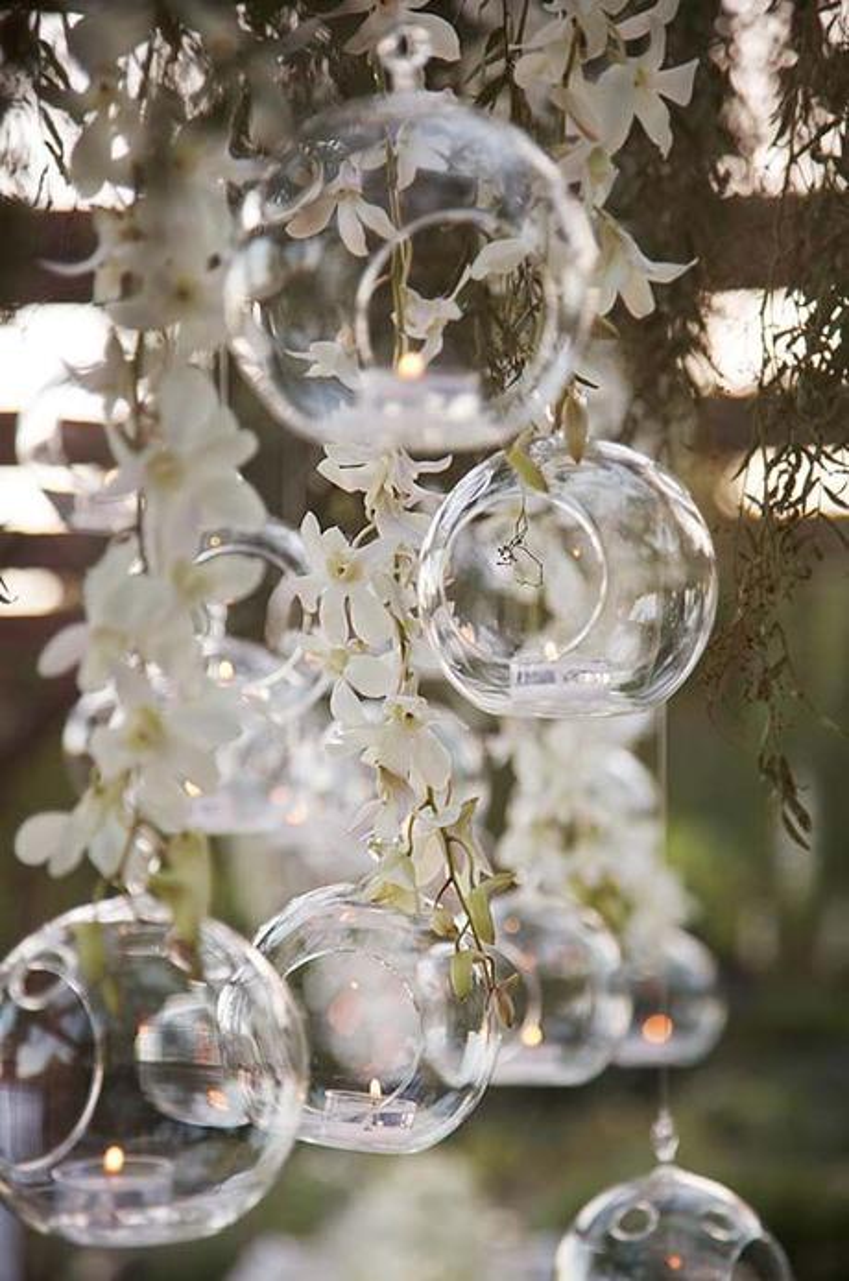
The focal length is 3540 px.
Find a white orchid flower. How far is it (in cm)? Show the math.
Position in the image: (191, 464)
Edges: (187, 366), (192, 550)
Span in the image = sqrt((192 - 187)^2 + (550 - 366)^2) = 184 px
True span ≈ 5.9 cm
Distance from the camera = focal length * true span / span in the image = 3540 * 5.9 / 184 = 113.5 cm
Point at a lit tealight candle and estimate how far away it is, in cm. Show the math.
Position in the image: (113, 1185)
Edges: (58, 1191), (172, 1180)
Span in the image = sqrt((172 - 58)^2 + (1191 - 1180)^2) = 115 px
True span ≈ 3.6 cm
Distance from the camera = focal length * true span / span in the image = 3540 * 3.6 / 115 = 110.8 cm
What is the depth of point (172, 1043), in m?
1.141
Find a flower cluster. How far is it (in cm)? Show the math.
Position in the image: (150, 471)
Edges: (143, 13), (165, 892)
Span in the image = sqrt((165 - 143)^2 + (892 - 13)^2) = 879 px
True span ≈ 28.2 cm
Distance from the camera = focal length * true span / span in the image = 3540 * 28.2 / 879 = 113.6 cm
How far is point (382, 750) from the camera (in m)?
1.375
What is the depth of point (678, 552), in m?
1.338
